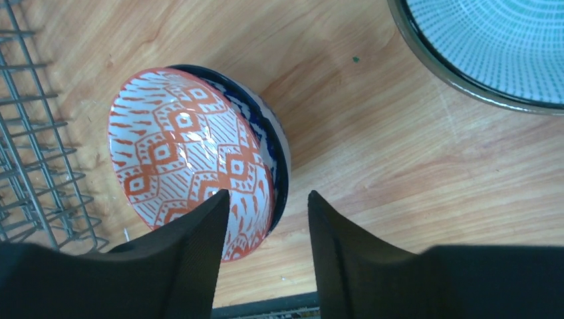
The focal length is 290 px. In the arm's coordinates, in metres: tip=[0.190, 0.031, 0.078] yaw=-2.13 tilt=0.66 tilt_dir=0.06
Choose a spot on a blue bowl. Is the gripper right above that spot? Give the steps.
Blue bowl: pixel (253, 109)
Spot straight below the gripper: (308, 157)
Gap right in the image ≈ -0.007 m
Gap up in the image ≈ 0.044 m
Image right, in the arm's axes = (cos(yaw), sin(yaw)) = (cos(-2.13), sin(-2.13)) = (-0.531, -0.848)
Image up, in the arm's axes = (-sin(yaw), cos(yaw)) = (0.848, -0.531)
Move = gap right × image right + gap up × image up = -0.007 × (-0.531, -0.848) + 0.044 × (0.848, -0.531) = (0.041, -0.017) m
New position = tip + move = (0.190, 0.031) + (0.041, -0.017) = (0.231, 0.014) m
Length of the move = √(0.041² + (-0.017)²) = 0.044 m
Lined up (within 0.02 m)? 0.044 ≥ 0.02, so no
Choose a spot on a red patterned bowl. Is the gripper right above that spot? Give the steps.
Red patterned bowl: pixel (185, 153)
Spot straight below the gripper: (308, 157)
Gap right in the image ≈ -0.065 m
Gap up in the image ≈ 0.010 m
Image right, in the arm's axes = (cos(yaw), sin(yaw)) = (cos(-2.13), sin(-2.13)) = (-0.531, -0.848)
Image up, in the arm's axes = (-sin(yaw), cos(yaw)) = (0.848, -0.531)
Move = gap right × image right + gap up × image up = -0.065 × (-0.531, -0.848) + 0.010 × (0.848, -0.531) = (0.043, 0.050) m
New position = tip + move = (0.190, 0.031) + (0.043, 0.050) = (0.233, 0.081) m
Length of the move = √(0.043² + 0.050²) = 0.066 m
Lined up (within 0.02 m)? 0.066 ≥ 0.02, so no
